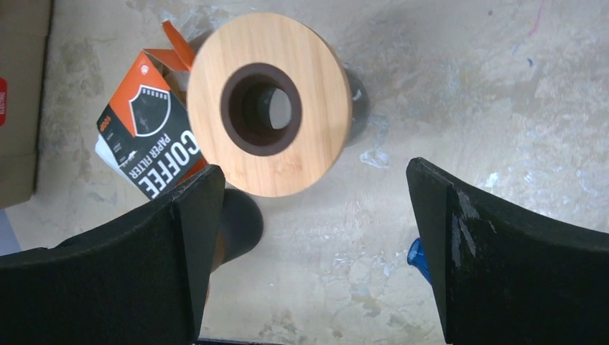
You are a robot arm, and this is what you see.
**Question:** Compare the depth of pixel 75,153 and pixel 485,76; which is closer to the camera?
**Answer:** Pixel 485,76.

**Question:** Which is at less depth: pixel 76,77 or pixel 485,329?
**Answer:** Pixel 485,329.

**Question:** Looking at this photo, what's the depth of pixel 562,126, in centimeters?
**Answer:** 27 centimetres.

**Question:** depth of pixel 266,328
I need it in centimeters.
**Answer:** 43 centimetres.

